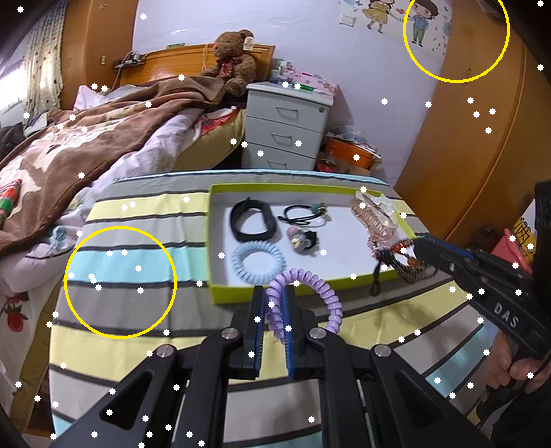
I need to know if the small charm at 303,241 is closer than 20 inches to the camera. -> Yes.
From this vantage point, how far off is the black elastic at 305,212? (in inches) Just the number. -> 12
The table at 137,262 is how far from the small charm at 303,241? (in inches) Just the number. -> 7
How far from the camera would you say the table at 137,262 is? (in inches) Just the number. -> 8
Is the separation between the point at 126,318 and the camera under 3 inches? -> No.
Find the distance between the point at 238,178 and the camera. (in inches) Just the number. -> 13
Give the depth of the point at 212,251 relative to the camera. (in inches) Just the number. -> 9
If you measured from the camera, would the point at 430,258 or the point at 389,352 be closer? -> point at 389,352
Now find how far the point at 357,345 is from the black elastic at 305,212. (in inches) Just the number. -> 7
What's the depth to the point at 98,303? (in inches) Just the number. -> 6
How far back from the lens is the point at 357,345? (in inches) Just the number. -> 7
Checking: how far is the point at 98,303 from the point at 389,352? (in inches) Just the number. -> 9
